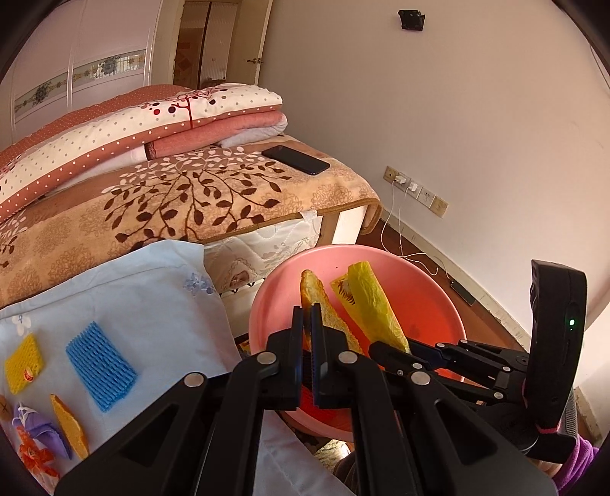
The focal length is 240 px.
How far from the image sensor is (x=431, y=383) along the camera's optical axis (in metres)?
0.06

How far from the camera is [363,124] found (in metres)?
1.28

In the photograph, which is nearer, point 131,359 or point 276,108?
point 131,359

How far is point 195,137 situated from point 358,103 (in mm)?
1196

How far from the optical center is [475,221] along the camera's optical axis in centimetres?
93.4

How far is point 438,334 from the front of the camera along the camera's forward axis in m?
0.24

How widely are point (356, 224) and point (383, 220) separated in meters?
0.87

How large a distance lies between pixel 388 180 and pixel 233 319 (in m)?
1.16

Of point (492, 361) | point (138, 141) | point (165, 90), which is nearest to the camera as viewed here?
point (492, 361)

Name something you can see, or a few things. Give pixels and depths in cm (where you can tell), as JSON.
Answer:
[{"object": "yellow foam net", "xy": [23, 363]}, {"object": "blue foam net", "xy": [101, 366]}, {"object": "pink basin", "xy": [419, 275], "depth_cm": 26.5}, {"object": "red-orange wrapper", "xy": [36, 458]}, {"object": "light blue cloth", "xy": [134, 298], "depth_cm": 20.7}, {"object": "long orange peel", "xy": [315, 294]}]

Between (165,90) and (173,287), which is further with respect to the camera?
(165,90)

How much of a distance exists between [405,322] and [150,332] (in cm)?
31.5

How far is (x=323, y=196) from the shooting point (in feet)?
1.52

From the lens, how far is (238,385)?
0.06m

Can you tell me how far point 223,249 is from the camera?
0.40m

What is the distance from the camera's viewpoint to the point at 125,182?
34.0 centimetres

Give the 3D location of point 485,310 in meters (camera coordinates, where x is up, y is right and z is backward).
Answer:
(-0.304, 0.937, -0.935)

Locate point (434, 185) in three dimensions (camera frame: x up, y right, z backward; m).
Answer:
(0.346, 0.675, -1.065)
